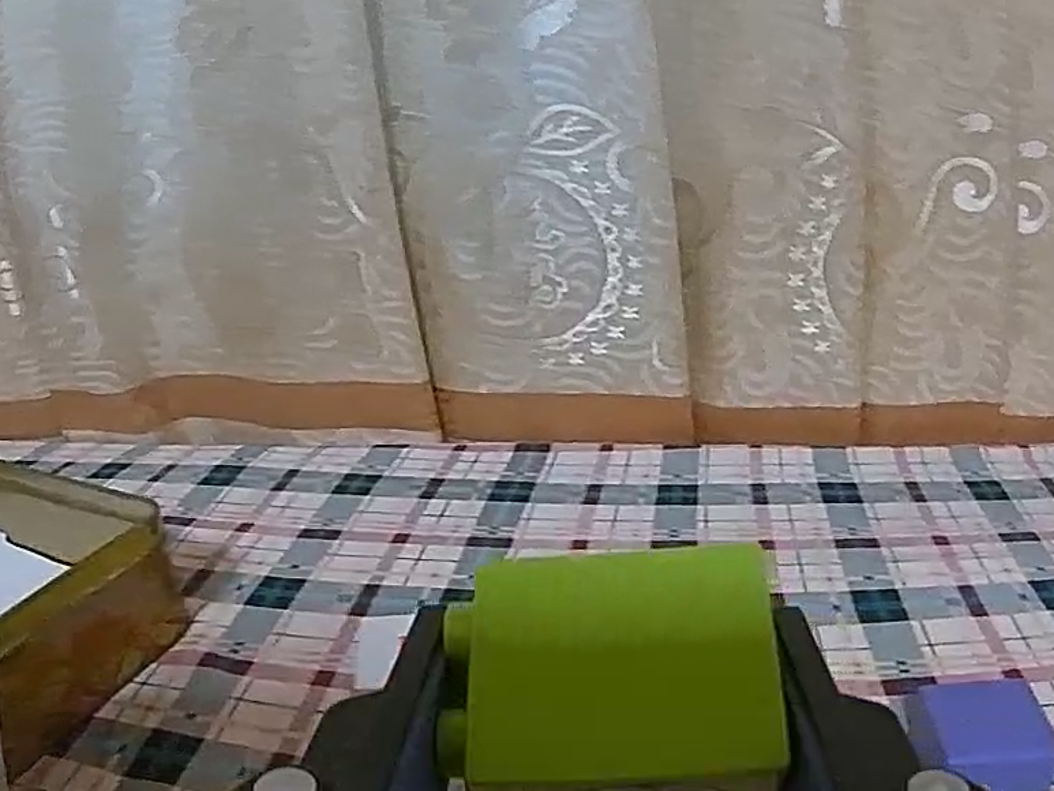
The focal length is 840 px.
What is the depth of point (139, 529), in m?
0.275
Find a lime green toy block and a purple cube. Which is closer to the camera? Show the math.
Lime green toy block: pixel (621, 677), depth ≈ 9.6 cm
Purple cube: pixel (991, 733), depth ≈ 21.9 cm
Depths: 9.6 < 21.9
Closer to the camera: lime green toy block
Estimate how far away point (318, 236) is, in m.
0.450
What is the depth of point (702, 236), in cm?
44.9
